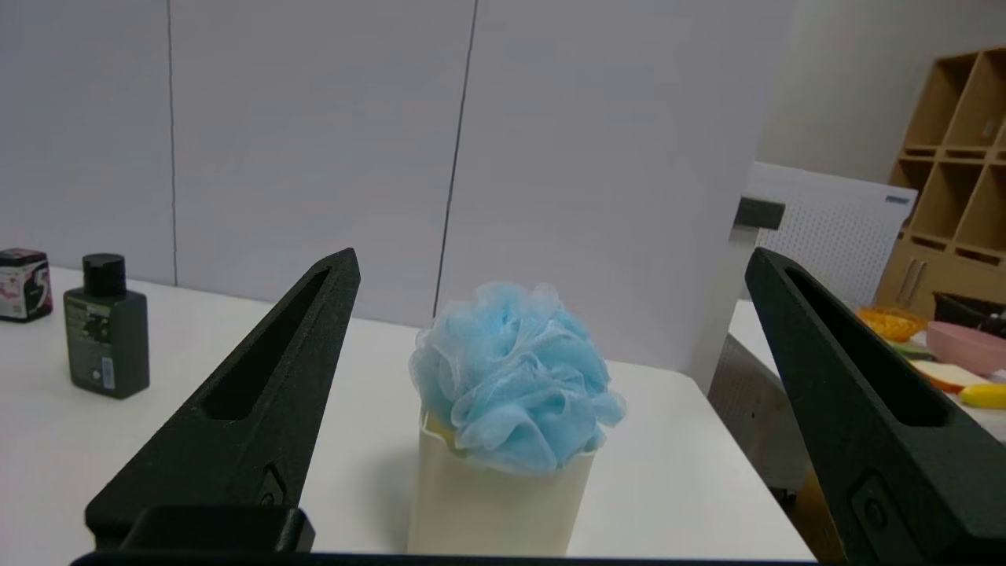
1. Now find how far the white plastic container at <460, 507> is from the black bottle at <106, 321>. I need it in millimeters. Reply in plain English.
Around 388 millimetres.
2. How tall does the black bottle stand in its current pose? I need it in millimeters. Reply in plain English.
It's 132 millimetres tall.
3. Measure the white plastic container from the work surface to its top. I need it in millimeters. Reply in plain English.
It's 113 millimetres tall.
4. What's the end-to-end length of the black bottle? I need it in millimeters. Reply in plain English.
Somewhere around 138 millimetres.
